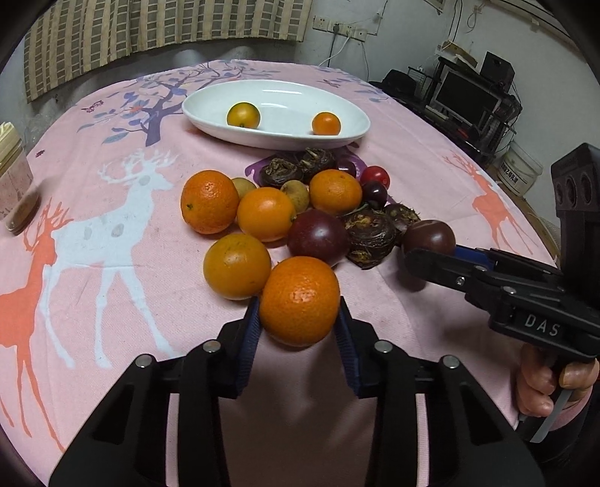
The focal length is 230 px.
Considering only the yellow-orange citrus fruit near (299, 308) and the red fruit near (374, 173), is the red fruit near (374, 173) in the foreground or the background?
the background

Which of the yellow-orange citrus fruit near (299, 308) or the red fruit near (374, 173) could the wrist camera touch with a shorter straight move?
the yellow-orange citrus fruit

